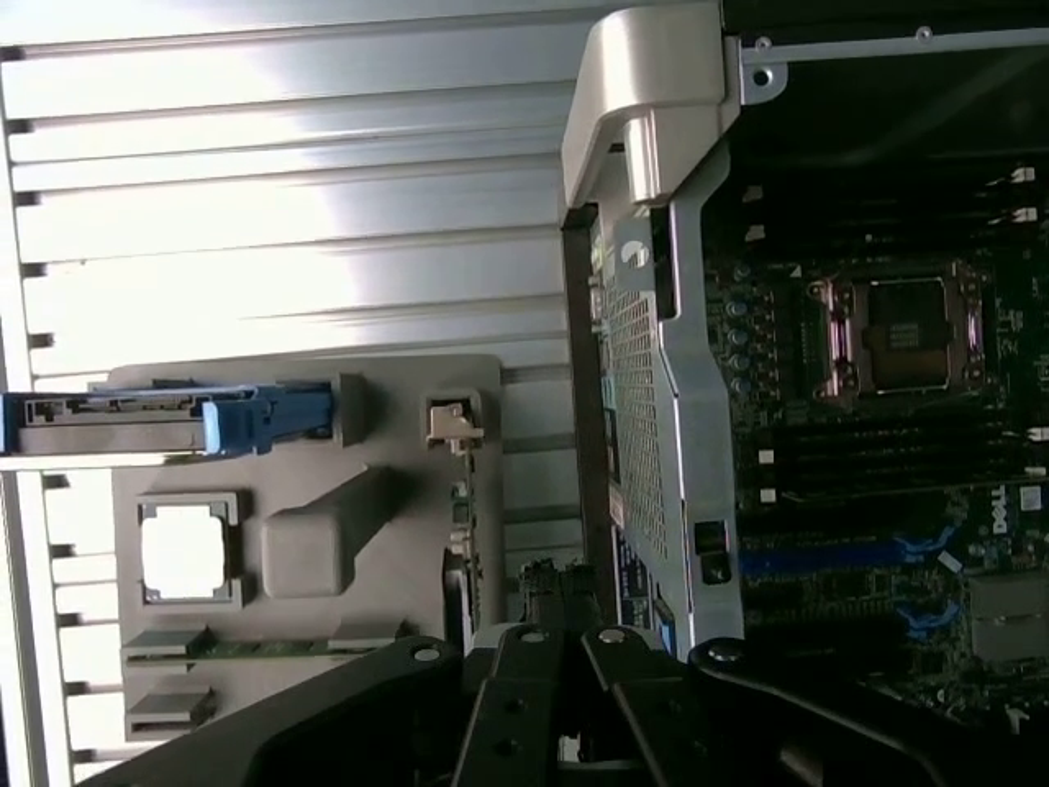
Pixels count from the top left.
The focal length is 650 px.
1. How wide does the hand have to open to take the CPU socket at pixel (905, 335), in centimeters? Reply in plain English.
From the image, the width of the CPU socket at pixel (905, 335) is estimated at 8 cm.
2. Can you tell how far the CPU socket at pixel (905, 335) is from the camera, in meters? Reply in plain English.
The depth of the CPU socket at pixel (905, 335) is 0.34 m.
